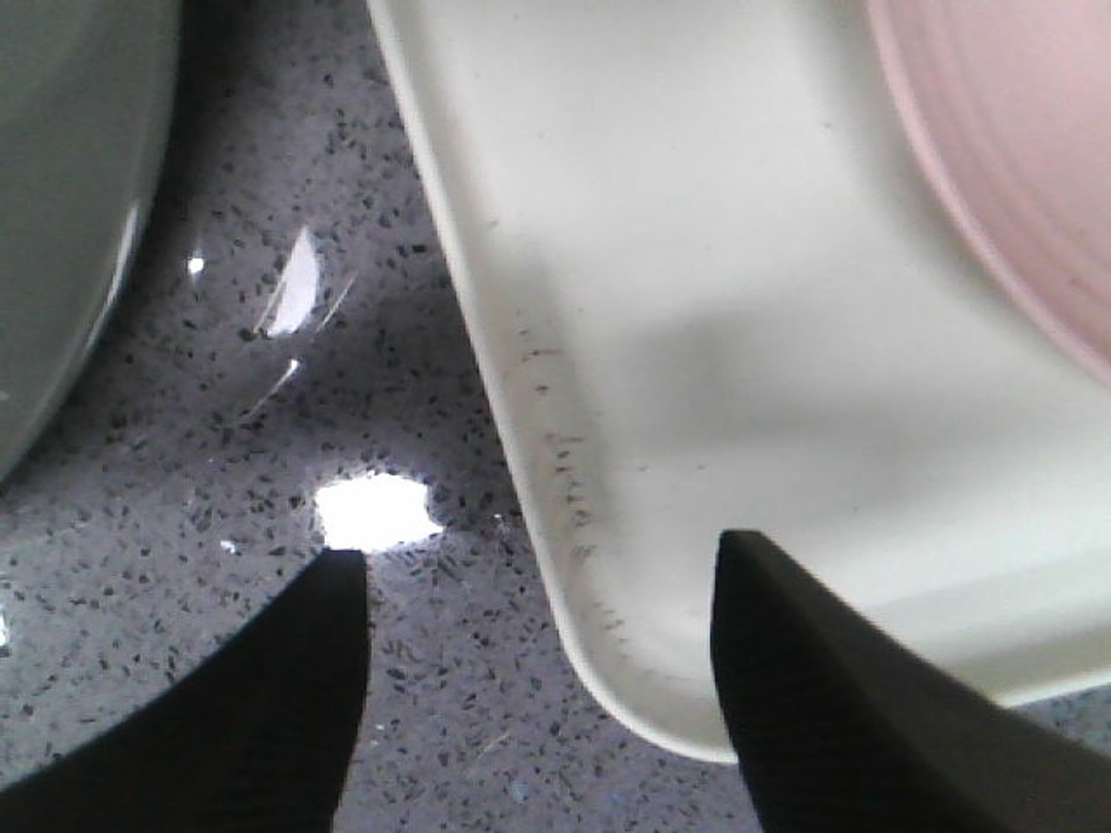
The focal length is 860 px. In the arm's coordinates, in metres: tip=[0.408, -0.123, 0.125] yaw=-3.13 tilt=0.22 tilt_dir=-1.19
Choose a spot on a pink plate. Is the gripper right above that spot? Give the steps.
Pink plate: at (1000, 82)
Going straight down, the gripper lands at: (548, 508)
Gap right in the image ≈ 0.076 m
Gap up in the image ≈ 0.077 m
Image right, in the arm's axes = (cos(yaw), sin(yaw)) = (cos(-3.13), sin(-3.13)) = (-1.000, -0.012)
Image up, in the arm's axes = (-sin(yaw), cos(yaw)) = (0.012, -1.000)
Move = gap right × image right + gap up × image up = 0.076 × (-1.000, -0.012) + 0.077 × (0.012, -1.000) = (-0.075, -0.078) m
Target = tip + move = (0.408, -0.123) + (-0.075, -0.078) = (0.333, -0.201) m
Distance to move = √((-0.075)² + (-0.078)²) = 0.108 m
Lined up (within 0.02 m)? 0.108 ≥ 0.02, so no
